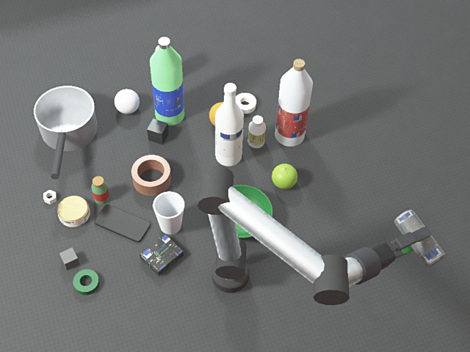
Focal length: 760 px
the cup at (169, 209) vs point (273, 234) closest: Point (273, 234)
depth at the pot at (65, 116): 2.27m
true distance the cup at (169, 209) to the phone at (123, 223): 0.13m
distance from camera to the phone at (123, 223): 2.06m
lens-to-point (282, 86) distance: 2.05m
